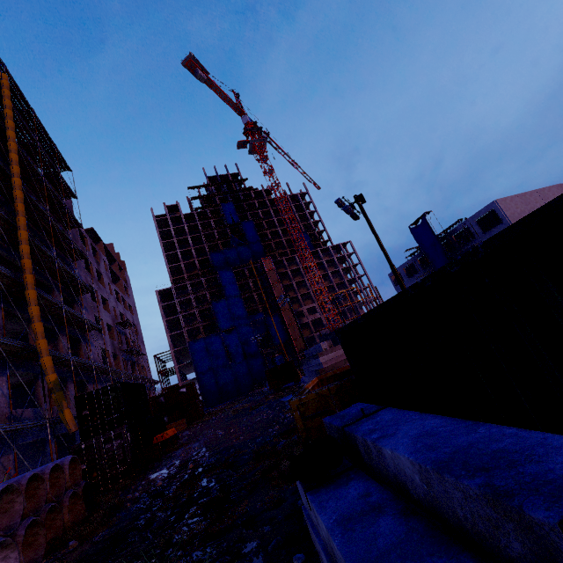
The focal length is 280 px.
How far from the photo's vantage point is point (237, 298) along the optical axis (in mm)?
74375

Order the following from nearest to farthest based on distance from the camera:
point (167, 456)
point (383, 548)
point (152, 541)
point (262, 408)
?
point (383, 548) < point (152, 541) < point (167, 456) < point (262, 408)

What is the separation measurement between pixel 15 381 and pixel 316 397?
80.4ft

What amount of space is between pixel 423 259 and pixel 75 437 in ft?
181

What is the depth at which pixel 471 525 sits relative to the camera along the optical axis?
1.45m

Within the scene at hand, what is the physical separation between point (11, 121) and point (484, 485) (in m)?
29.2

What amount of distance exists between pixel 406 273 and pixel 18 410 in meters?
58.8

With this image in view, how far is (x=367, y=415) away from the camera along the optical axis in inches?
124

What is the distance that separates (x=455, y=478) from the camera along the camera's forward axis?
146 centimetres

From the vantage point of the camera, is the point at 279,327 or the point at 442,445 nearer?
the point at 442,445

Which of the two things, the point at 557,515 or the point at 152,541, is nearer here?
the point at 557,515

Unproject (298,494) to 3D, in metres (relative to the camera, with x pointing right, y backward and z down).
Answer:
(0.34, -5.63, 4.27)

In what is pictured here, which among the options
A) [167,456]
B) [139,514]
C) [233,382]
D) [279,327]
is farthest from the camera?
[279,327]

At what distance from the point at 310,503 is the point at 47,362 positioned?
17.5 m

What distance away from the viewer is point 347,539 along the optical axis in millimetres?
1923

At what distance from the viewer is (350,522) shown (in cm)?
209

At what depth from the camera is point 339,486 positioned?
2.69 metres

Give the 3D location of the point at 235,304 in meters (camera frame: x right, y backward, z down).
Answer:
(-12.08, -73.62, 6.10)

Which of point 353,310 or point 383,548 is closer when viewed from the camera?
point 383,548

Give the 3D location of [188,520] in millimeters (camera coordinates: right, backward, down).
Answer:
(-2218, -6727, 5707)

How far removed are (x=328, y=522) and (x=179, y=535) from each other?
5.88 m

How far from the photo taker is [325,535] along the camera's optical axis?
7.50 feet

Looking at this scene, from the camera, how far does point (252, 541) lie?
15.7 feet
